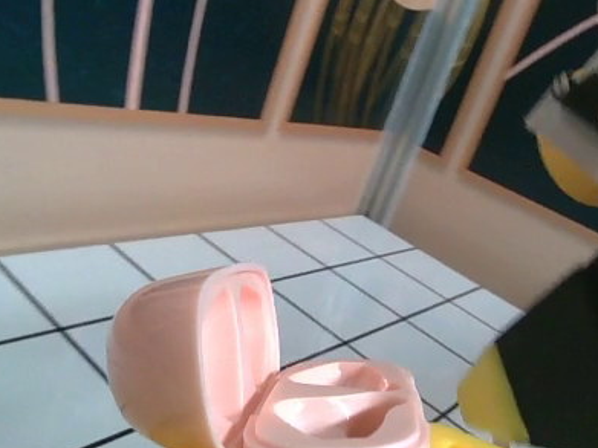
> Find the distance between point (x=185, y=190) and the camera. [centimetres]
62.3 cm
> Is point (x=245, y=12) more than 90 cm from where the picture was taken?
Nope
> At what distance from the camera does point (x=502, y=246) appear, in centimetres?
79.1 cm
> Under 10 cm from the camera, point (x=132, y=327)?
Yep
> How far into the scene is point (x=6, y=23), counting from the camera, in centimetres?
42.8 cm
